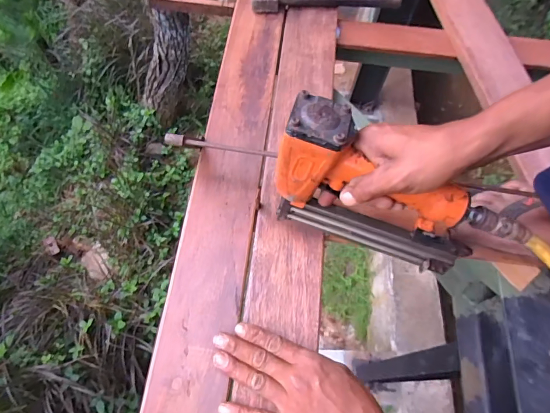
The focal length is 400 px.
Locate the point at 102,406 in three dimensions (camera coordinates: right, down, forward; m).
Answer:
(-0.928, 1.070, 2.183)

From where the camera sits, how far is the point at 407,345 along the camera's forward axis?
7.470 feet

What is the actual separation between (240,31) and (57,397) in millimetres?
2193

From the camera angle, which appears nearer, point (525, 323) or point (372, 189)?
point (372, 189)

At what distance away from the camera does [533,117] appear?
330 millimetres

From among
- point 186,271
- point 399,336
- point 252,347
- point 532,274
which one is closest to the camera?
point 252,347

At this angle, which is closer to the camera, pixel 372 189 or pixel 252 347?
pixel 372 189

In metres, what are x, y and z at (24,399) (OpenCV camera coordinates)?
(-1.215, 0.929, 1.951)

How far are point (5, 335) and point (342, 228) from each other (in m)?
2.439

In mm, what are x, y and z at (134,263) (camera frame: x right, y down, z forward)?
(-981, 389, 2764)

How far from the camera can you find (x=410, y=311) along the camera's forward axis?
2393mm

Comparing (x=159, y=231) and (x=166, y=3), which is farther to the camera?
(x=159, y=231)

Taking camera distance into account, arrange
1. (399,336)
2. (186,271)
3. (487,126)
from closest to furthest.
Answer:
1. (487,126)
2. (186,271)
3. (399,336)

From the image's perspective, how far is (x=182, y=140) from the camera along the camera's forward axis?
0.465 m

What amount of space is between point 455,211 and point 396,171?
8.2 cm

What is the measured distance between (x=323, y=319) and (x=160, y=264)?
47.52 inches

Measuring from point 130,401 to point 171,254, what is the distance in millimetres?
944

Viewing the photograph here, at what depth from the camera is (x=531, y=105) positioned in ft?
1.093

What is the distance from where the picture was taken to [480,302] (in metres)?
0.654

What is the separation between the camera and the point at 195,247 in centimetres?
48.8

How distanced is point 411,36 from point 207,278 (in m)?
0.542

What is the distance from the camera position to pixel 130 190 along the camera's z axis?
2.780 metres

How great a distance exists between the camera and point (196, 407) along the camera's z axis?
0.422 meters
